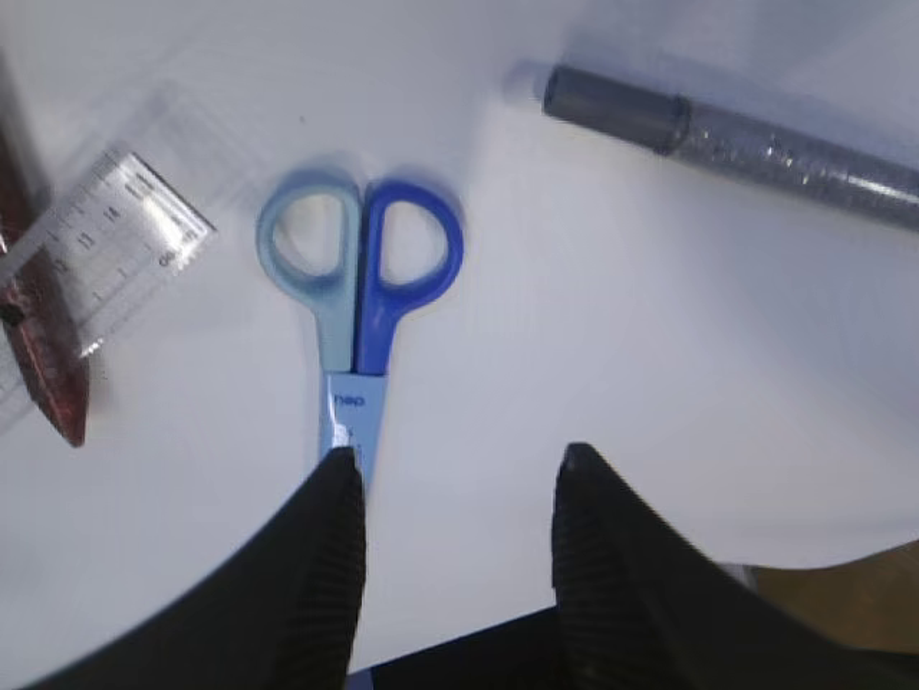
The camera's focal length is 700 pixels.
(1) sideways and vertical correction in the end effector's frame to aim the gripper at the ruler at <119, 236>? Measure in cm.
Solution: You'd move 7.9 centimetres left and 2.1 centimetres up.
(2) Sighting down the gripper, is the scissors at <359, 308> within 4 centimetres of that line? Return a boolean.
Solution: true
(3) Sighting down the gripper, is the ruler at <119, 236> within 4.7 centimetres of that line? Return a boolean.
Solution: false
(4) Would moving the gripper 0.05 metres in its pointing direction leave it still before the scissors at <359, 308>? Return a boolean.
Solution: true
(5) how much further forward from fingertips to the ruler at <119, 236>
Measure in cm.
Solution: I'd say 6.6 centimetres.
